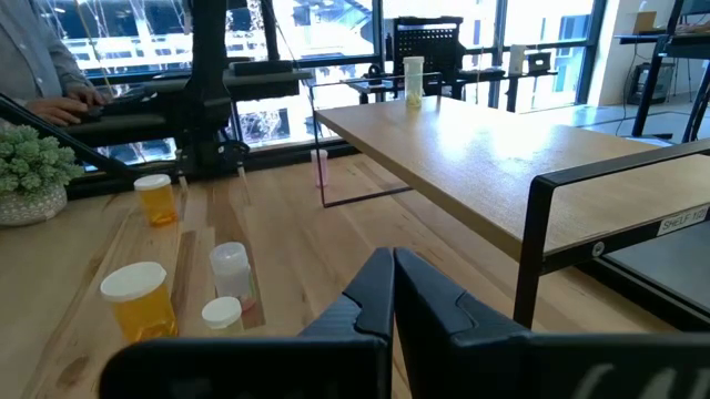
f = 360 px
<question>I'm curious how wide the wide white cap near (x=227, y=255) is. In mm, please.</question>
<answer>31 millimeters</answer>
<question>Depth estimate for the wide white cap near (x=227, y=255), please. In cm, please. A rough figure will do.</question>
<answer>32 centimeters</answer>
